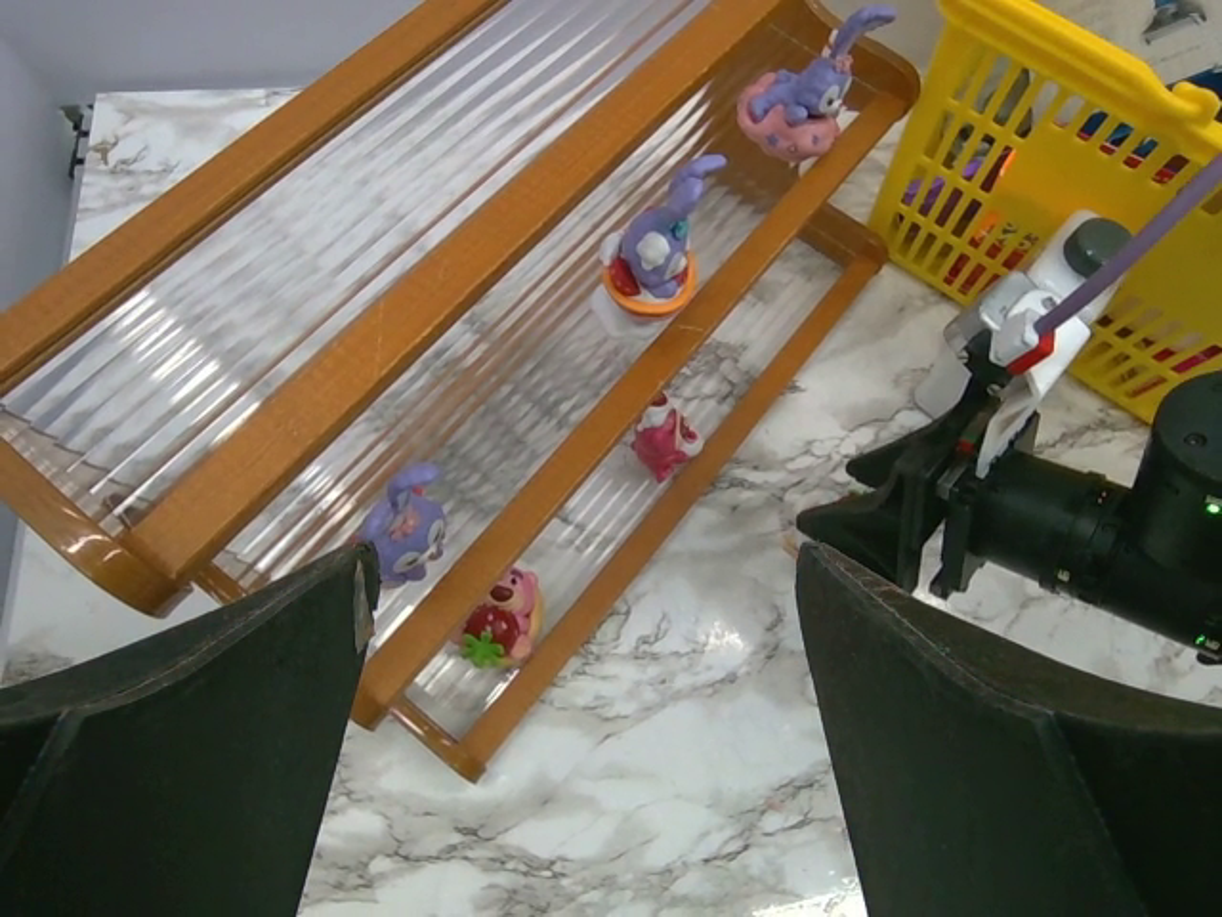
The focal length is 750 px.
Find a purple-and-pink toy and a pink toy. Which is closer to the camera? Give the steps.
Purple-and-pink toy: at (405, 526), depth ≈ 29.9 cm
Pink toy: at (663, 444), depth ≈ 48.3 cm
Comparison: 29.9 < 48.3
Closer to the camera: purple-and-pink toy
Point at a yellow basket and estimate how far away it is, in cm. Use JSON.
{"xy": [1028, 100], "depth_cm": 43.0}
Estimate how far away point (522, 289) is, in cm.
58.7
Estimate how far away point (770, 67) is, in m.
0.469
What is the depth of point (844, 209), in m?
0.639
